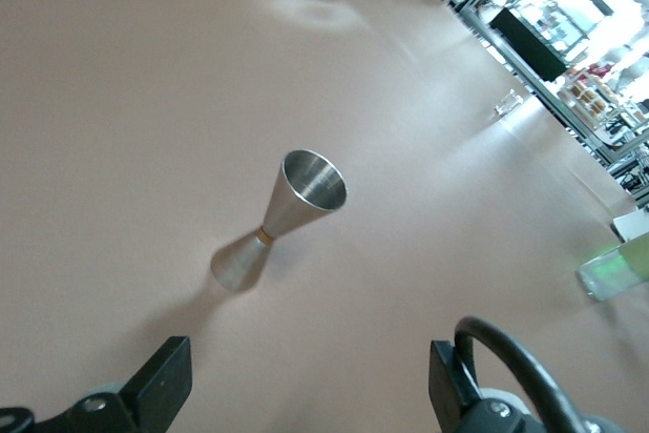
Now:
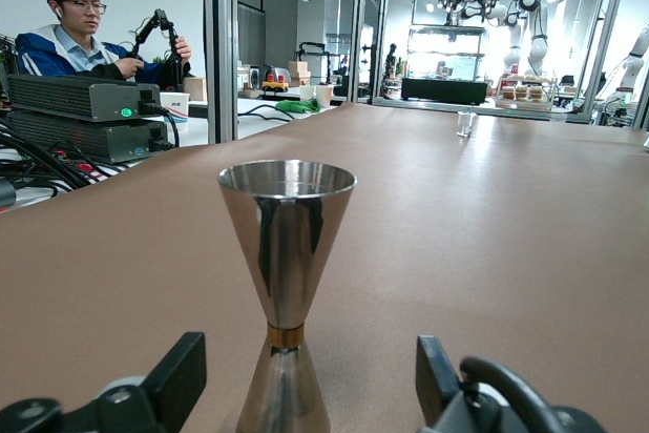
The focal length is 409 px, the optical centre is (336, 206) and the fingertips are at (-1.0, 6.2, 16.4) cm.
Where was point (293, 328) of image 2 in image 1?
[271, 238]
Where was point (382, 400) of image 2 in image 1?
[290, 285]
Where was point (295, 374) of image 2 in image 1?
[258, 255]
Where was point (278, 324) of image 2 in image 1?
[266, 231]
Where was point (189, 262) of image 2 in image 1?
[229, 116]
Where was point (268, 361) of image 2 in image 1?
[250, 241]
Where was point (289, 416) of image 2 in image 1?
[243, 268]
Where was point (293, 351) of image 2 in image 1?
[265, 244]
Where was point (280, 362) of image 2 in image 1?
[255, 246]
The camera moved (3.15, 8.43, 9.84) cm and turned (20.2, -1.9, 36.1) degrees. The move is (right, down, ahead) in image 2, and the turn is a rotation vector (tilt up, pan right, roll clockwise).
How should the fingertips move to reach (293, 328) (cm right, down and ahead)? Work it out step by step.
Same point in image 1: (271, 238)
Lens distortion: small
Without the rotation = (271, 238) rotated by (-20.2, 1.9, -36.1) degrees = (360, 416)
Parallax in y = 416 - 328 = 88 px
Pixels from centre = 416 - 206 = 210 px
Depth = (focal length * move down - pixels from centre * move ahead) / parallax = (409 * 8.43 - 210 * 9.84) / 88 = (3447.87 - 2066.4) / 88 = 1381.47 / 88 = 15.7 cm
Right of the camera = (x - centre x) * depth / focal length = (293 - 336) * 15.7 / 409 = -1.7 cm
Down from the camera = (y - centre y) * depth / focal length = (328 - 206) * 15.7 / 409 = 4.7 cm
From the fingertips = (right, down, depth) - fingertips = (-1.7, 4.7, 15.7) - (-1.0, 6.2, 16.4) = (-0.7, -1.5, -0.7) cm
Would the fingertips close on that exact spot? maybe
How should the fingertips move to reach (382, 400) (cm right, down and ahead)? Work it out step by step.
Same point in image 1: (290, 285)
Lens distortion: small
Without the rotation = (290, 285) rotated by (-20.2, 1.9, -36.1) degrees = (410, 453)
Parallax in y = 453 - 400 = 53 px
Pixels from centre = 453 - 206 = 247 px
Depth = (focal length * move down - pixels from centre * move ahead) / parallax = (409 * 8.43 - 247 * 9.84) / 53 = (3447.87 - 2430.48) / 53 = 1017.39 / 53 = 19.2 cm
Right of the camera = (x - centre x) * depth / focal length = (382 - 336) * 19.2 / 409 = 2.2 cm
Down from the camera = (y - centre y) * depth / focal length = (400 - 206) * 19.2 / 409 = 9.1 cm
From the fingertips = (right, down, depth) - fingertips = (2.2, 9.1, 19.2) - (-1.0, 6.2, 16.4) = (3.2, 2.9, 2.8) cm
Would the fingertips close on that exact spot? no
